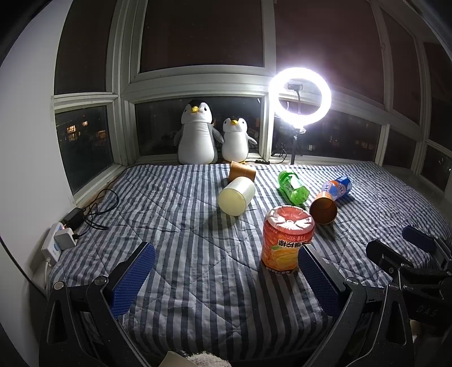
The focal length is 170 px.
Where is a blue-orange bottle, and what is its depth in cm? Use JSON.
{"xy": [338, 188], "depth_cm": 45.6}
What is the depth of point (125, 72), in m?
0.58
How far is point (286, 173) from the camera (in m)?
0.52
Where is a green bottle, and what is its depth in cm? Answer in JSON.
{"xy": [292, 188], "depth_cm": 45.9}
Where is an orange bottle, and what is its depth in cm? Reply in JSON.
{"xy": [286, 240], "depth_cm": 23.3}
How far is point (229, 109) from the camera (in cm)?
76.8
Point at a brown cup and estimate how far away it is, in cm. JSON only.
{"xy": [324, 208], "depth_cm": 39.4}
